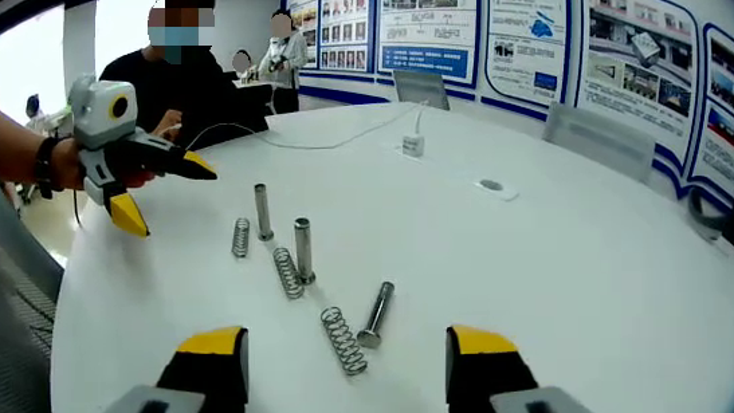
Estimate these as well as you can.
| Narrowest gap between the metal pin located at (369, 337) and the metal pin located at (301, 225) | 57 mm |
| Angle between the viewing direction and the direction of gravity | 61 deg |
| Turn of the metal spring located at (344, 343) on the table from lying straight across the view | 64 deg |
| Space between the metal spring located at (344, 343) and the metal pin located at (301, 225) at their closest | 33 mm |
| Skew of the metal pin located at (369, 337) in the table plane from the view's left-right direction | 70 deg |
